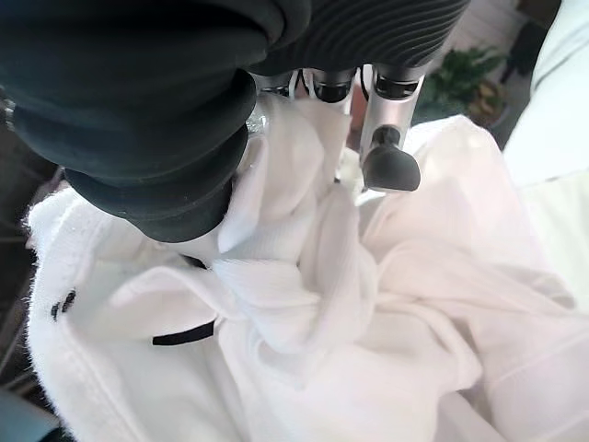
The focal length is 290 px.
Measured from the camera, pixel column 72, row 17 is 3.5 cm away.
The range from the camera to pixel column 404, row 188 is 11.9 cm.
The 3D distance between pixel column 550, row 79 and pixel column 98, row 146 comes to 128.5 cm.
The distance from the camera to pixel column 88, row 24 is 3.6 cm.
